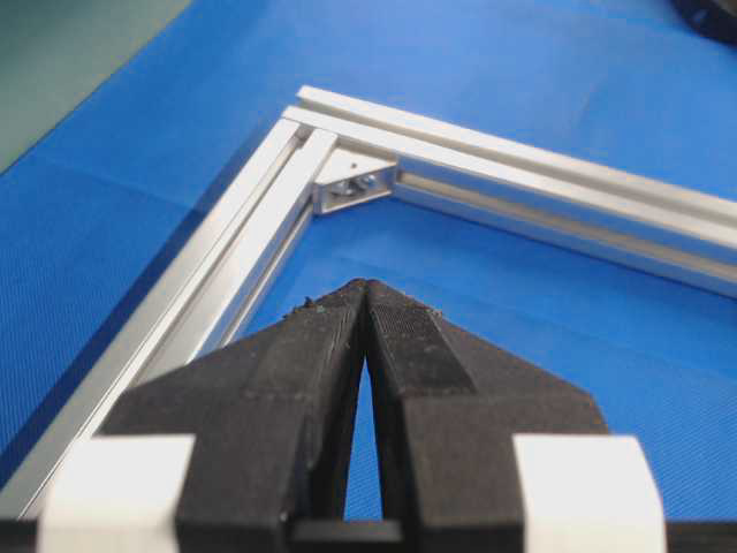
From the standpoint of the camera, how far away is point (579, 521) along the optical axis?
0.204 feet

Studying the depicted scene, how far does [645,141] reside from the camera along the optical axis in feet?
1.274

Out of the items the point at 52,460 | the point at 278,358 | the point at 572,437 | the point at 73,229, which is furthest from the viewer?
the point at 73,229

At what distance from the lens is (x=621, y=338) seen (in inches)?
11.79

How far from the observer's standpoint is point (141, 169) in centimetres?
34.8

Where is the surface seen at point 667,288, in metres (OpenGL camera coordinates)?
(0.136, -0.007, -0.320)

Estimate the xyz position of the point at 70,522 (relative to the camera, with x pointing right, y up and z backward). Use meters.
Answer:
(-0.025, -0.022, -0.063)

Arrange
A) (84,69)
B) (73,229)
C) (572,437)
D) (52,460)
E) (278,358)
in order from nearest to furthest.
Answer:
(572,437) → (278,358) → (52,460) → (73,229) → (84,69)

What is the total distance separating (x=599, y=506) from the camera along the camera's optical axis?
6.3 centimetres

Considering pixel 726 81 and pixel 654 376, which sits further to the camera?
pixel 726 81

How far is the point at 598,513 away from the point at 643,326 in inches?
10.28

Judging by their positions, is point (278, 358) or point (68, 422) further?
point (68, 422)

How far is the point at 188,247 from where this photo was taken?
11.20 inches

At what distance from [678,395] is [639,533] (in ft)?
0.804

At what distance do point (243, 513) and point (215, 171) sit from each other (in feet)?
0.989

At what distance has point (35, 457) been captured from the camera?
0.218 m

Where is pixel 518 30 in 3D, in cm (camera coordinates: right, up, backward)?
(10.2, 15.0, -45.5)

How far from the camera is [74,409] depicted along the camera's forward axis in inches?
9.03

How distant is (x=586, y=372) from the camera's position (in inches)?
11.29

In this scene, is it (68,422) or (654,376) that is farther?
(654,376)

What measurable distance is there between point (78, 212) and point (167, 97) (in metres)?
0.093

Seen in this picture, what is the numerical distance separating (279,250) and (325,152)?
0.053 meters

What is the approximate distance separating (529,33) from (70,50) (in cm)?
27.2
